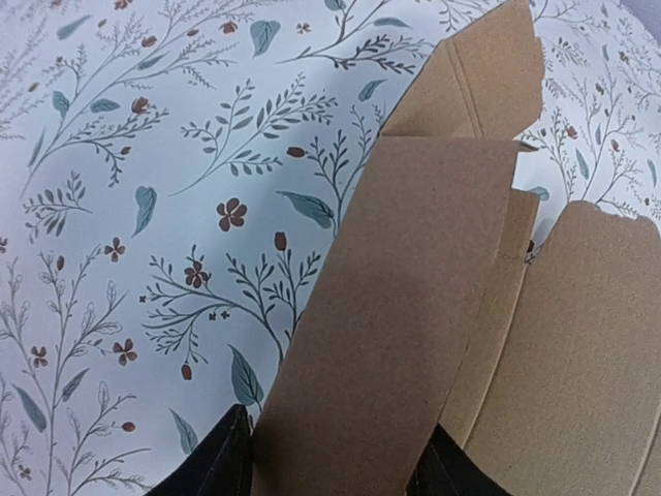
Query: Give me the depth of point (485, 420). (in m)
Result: 0.155 meters
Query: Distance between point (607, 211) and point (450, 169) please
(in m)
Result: 0.207 meters
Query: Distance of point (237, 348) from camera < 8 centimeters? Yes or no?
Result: no
